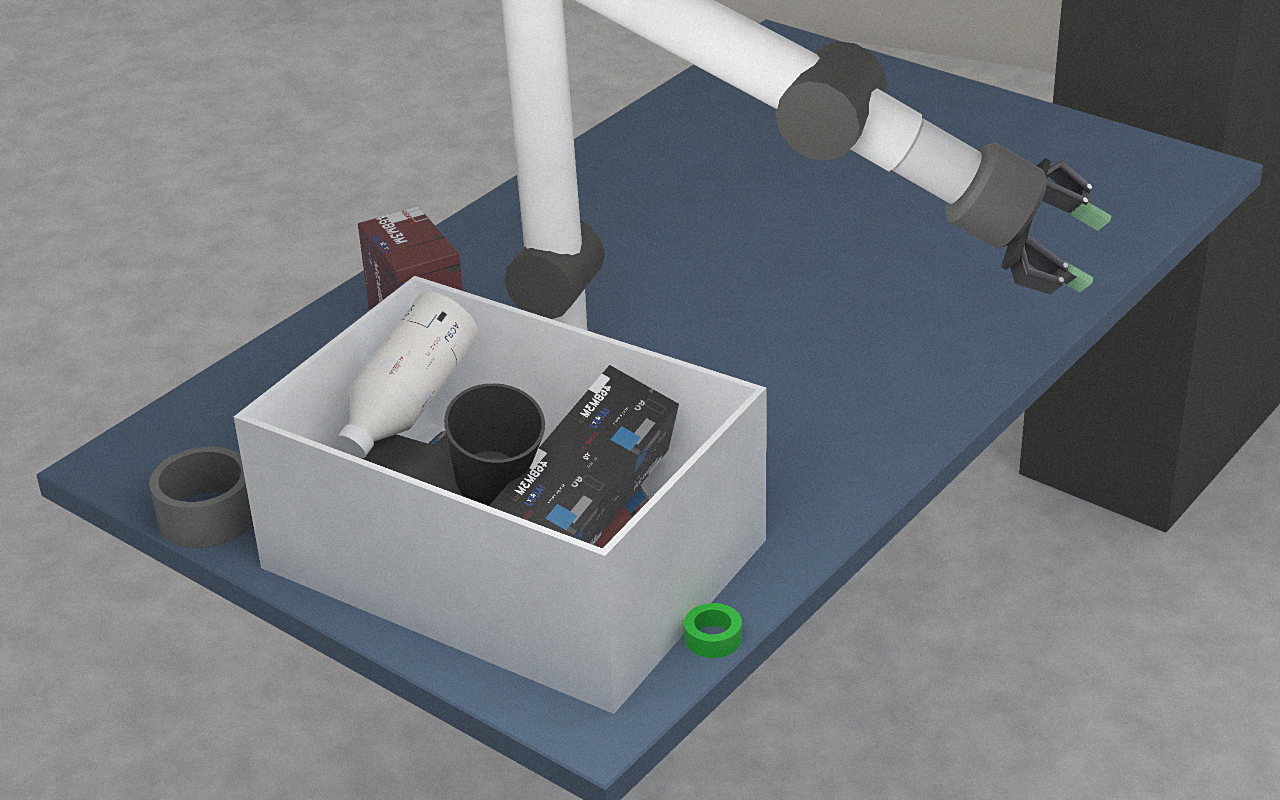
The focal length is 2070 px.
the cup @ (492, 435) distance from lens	179 cm
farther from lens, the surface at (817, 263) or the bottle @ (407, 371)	the surface at (817, 263)
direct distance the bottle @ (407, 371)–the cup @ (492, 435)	10 cm
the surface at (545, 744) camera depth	169 cm
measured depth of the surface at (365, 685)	292 cm
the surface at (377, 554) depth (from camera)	178 cm
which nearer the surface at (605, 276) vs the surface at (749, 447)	the surface at (749, 447)
